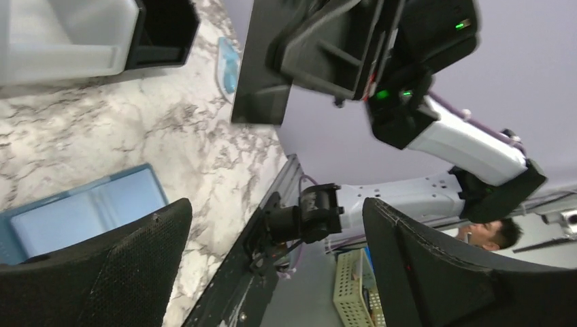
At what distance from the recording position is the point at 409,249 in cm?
9.4

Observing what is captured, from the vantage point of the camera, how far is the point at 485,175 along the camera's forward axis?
0.41 metres

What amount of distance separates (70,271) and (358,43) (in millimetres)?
197

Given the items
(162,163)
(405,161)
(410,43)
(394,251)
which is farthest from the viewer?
(405,161)

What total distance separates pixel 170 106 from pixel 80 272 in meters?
0.37

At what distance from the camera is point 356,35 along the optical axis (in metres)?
0.20

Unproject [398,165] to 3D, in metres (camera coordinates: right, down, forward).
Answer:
(0.285, -0.006, 0.785)

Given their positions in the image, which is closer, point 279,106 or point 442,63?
point 279,106

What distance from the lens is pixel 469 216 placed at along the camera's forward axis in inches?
18.01

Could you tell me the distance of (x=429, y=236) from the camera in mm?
92

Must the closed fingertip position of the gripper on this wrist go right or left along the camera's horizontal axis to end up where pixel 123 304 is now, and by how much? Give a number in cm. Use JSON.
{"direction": "left", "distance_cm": 4.3}

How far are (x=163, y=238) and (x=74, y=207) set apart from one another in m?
0.18

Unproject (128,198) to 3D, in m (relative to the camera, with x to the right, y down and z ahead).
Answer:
(-0.161, 0.031, 0.291)

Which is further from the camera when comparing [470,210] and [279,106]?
[470,210]

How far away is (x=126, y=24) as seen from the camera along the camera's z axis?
0.27 m

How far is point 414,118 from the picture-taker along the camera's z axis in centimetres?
31.3

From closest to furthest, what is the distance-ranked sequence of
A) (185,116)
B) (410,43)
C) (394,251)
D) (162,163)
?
(394,251), (410,43), (162,163), (185,116)

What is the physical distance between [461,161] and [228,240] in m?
0.34

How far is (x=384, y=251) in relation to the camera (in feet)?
0.39

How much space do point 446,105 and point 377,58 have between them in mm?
186

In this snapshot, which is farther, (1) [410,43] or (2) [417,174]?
(2) [417,174]

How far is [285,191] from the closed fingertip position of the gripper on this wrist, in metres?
0.55

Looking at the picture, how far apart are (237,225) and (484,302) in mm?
441

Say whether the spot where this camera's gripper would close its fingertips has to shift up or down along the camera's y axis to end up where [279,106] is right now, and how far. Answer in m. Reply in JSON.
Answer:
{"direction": "up", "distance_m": 0.051}

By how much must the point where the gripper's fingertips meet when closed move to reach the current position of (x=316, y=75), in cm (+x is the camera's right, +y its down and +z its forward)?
(2.2, -7.3, 2.6)

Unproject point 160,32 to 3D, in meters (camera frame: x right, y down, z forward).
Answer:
(-0.175, -0.180, 0.390)

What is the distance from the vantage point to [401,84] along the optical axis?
0.29m
